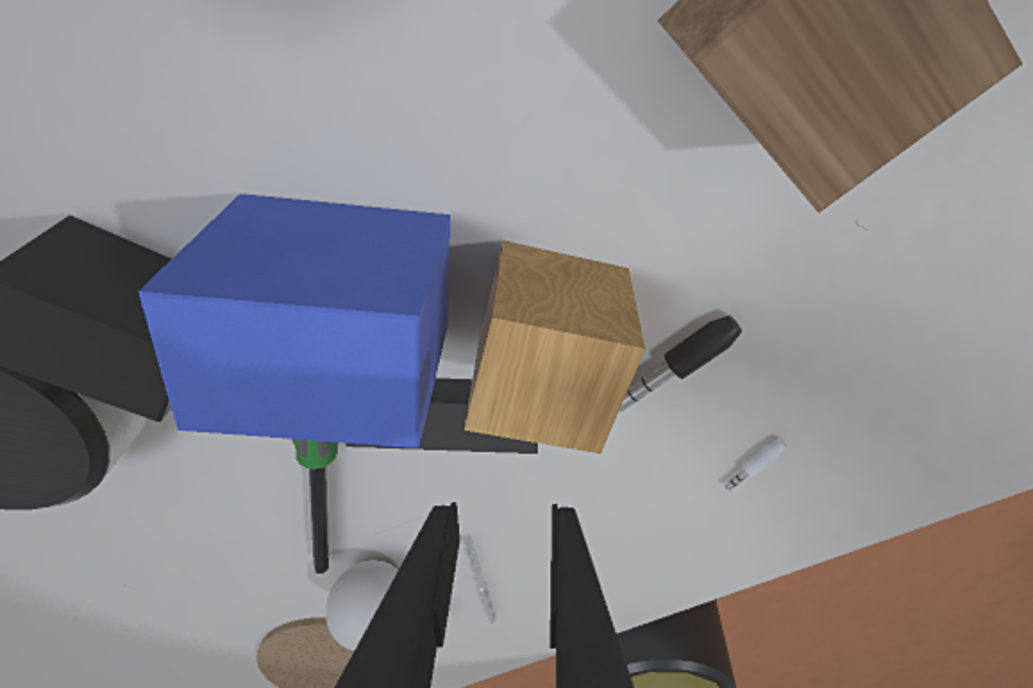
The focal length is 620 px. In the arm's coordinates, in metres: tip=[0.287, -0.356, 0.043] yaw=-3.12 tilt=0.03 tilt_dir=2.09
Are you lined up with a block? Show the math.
Block: at (554, 349)
Spot straight below the gripper: (517, 358)
Gap right in the image ≈ 0.011 m
Gap up in the image ≈ 0.004 m
Image right, in the arm's axes = (cos(yaw), sin(yaw)) = (cos(-3.12), sin(-3.12)) = (-1.000, -0.022)
Image up, in the arm's axes = (-sin(yaw), cos(yaw)) = (0.022, -1.000)
Move = gap right * image right + gap up * image up = 0.011 * (-1.000, -0.022) + 0.004 * (0.022, -1.000) = (-0.011, -0.004) m
Goal = tip + move = (0.287, -0.356) + (-0.011, -0.004) = (0.276, -0.360) m
Distance to move = sqrt((-0.011)^2 + (-0.004)^2) = 0.012 m
Lined up (within 0.02 m)? 0.012 < 0.02, so yes
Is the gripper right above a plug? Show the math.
Plug: at (687, 358)
Spot straight below the gripper: (517, 358)
Gap right in the image ≈ 0.061 m
Gap up in the image ≈ -0.028 m
Image right, in the arm's axes = (cos(yaw), sin(yaw)) = (cos(-3.12), sin(-3.12)) = (-1.000, -0.022)
Image up, in the arm's axes = (-sin(yaw), cos(yaw)) = (0.022, -1.000)
Move = gap right * image right + gap up * image up = 0.061 * (-1.000, -0.022) + (-0.028) * (0.022, -1.000) = (-0.062, 0.027) m
Goal = tip + move = (0.287, -0.356) + (-0.062, 0.027) = (0.225, -0.329) m
Distance to move = sqrt((-0.062)^2 + 0.027^2) = 0.068 m
Lined up (within 0.02 m)? 0.068 >= 0.02, so no
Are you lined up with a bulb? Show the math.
Bulb: at (356, 599)
Spot straight below the gripper: (517, 358)
Gap right in the image ≈ -0.076 m
Gap up in the image ≈ -0.155 m
Image right, in the arm's axes = (cos(yaw), sin(yaw)) = (cos(-3.12), sin(-3.12)) = (-1.000, -0.022)
Image up, in the arm's axes = (-sin(yaw), cos(yaw)) = (0.022, -1.000)
Move = gap right * image right + gap up * image up = -0.076 * (-1.000, -0.022) + (-0.155) * (0.022, -1.000) = (0.073, 0.157) m
Goal = tip + move = (0.287, -0.356) + (0.073, 0.157) = (0.360, -0.199) m
Distance to move = sqrt(0.073^2 + 0.157^2) = 0.173 m
Lined up (within 0.02 m)? 0.173 >= 0.02, so no
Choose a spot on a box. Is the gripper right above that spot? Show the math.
Box: at (304, 322)
Spot straight below the gripper: (517, 358)
Gap right in the image ≈ -0.053 m
Gap up in the image ≈ 0.023 m
Image right, in the arm's axes = (cos(yaw), sin(yaw)) = (cos(-3.12), sin(-3.12)) = (-1.000, -0.022)
Image up, in the arm's axes = (-sin(yaw), cos(yaw)) = (0.022, -1.000)
Move = gap right * image right + gap up * image up = -0.053 * (-1.000, -0.022) + 0.023 * (0.022, -1.000) = (0.054, -0.022) m
Goal = tip + move = (0.287, -0.356) + (0.054, -0.022) = (0.341, -0.378) m
Distance to move = sqrt(0.054^2 + (-0.022)^2) = 0.058 m
Lined up (within 0.02 m)? 0.058 >= 0.02, so no
